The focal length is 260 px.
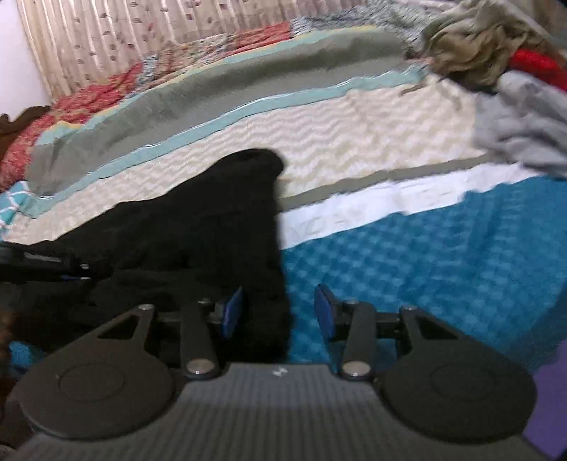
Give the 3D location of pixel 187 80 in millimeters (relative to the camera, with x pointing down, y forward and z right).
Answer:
(-388, 587, -238)

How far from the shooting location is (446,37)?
29.1cm

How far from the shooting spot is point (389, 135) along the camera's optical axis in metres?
0.268

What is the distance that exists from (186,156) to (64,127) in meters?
0.762

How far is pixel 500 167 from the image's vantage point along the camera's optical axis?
179 mm

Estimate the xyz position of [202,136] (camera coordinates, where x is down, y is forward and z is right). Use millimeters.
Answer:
(-175, 467, -142)

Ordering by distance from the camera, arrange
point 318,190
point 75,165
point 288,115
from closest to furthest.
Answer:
1. point 318,190
2. point 288,115
3. point 75,165

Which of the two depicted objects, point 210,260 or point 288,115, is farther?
point 288,115

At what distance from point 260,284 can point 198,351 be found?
0.296ft

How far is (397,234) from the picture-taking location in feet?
0.554

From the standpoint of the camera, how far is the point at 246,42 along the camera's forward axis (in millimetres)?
845

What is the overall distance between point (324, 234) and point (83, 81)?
1.690 m

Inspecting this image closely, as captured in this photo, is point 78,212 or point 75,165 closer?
point 78,212

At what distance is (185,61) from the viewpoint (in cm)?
86.3

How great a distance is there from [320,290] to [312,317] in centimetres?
3.7

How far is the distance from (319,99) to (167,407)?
472 millimetres

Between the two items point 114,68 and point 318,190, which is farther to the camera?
point 114,68

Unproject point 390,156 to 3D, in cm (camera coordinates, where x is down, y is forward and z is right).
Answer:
(-7.2, 23.9, 11.1)

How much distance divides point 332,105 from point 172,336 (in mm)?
403

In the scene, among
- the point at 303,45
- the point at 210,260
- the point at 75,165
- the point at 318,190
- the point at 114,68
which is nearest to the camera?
the point at 210,260

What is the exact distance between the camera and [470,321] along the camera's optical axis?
0.111 meters

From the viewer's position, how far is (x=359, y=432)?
36 mm

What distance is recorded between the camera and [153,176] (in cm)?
41.8
